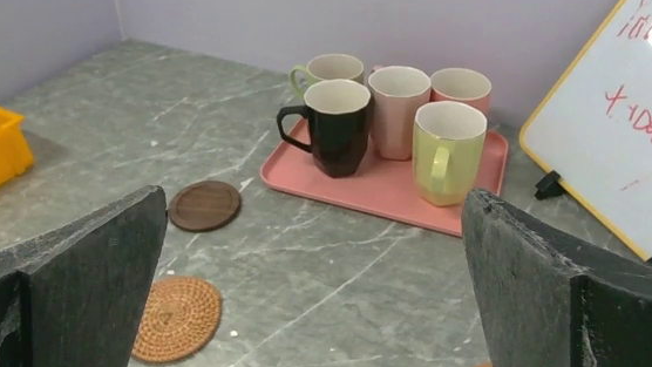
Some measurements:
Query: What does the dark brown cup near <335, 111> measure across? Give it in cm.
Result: 10.3 cm.
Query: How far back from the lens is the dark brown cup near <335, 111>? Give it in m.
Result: 0.651 m.
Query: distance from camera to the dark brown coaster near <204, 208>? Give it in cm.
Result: 63.8 cm.
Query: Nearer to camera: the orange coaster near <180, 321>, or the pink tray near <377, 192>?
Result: The orange coaster.
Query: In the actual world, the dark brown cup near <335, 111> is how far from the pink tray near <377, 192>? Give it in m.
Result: 0.117 m.
